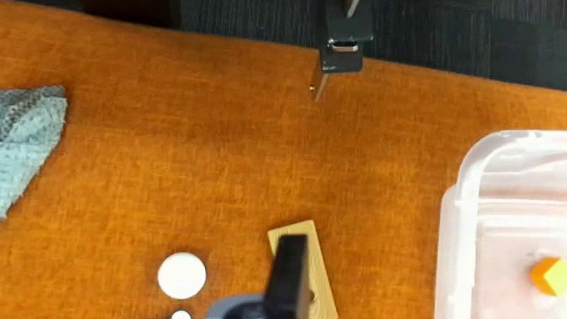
Depth estimate for the spot at (347, 148), please. Reply in plain English.
Its depth is about 54.5 cm.
depth check: the yellow-orange cube at pixel (552, 275) beyond the spot at (252, 23)? (yes/no)
No.
Tell me by how much the spot at (253, 190) is farther from the camera than the spot at (453, 298). Reply in plain English.
The spot at (253, 190) sits 12.3 cm further back.
